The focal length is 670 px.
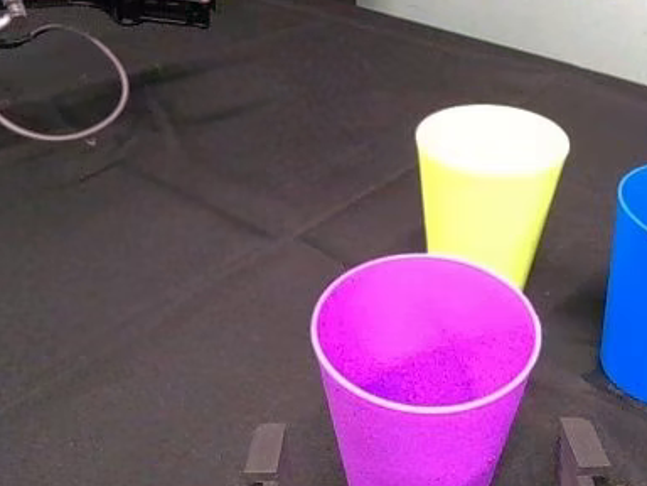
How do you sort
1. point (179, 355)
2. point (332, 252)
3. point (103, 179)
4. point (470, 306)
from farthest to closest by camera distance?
point (103, 179)
point (332, 252)
point (179, 355)
point (470, 306)

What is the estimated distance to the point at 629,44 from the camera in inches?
30.09

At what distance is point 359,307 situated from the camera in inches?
8.25

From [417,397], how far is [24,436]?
15.1cm

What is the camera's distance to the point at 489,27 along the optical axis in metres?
0.906

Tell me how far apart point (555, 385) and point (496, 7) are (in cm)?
73.8

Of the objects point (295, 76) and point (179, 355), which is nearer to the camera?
point (179, 355)

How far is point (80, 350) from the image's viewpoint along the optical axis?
0.300 m

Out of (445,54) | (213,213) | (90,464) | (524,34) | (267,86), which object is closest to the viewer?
(90,464)

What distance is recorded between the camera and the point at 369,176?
0.413 metres

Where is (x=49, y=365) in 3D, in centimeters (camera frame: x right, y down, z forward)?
(-11.6, 5.2, 29.3)

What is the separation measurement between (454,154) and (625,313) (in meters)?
0.097

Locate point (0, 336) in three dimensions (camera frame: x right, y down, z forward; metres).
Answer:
(-0.144, 0.042, 0.310)

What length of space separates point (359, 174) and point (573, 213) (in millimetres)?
131

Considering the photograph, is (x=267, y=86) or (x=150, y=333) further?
(x=267, y=86)

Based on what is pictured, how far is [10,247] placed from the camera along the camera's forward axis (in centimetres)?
36.7

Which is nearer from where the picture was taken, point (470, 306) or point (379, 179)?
point (470, 306)

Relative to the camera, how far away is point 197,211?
1.271 ft

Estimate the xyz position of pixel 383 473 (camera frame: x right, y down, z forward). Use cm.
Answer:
(1.7, 6.3, 18.2)

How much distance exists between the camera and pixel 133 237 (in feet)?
1.211

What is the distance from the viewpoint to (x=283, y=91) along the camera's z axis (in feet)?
1.726

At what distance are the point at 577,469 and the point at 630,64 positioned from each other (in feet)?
2.436

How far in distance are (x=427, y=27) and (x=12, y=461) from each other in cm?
53.0
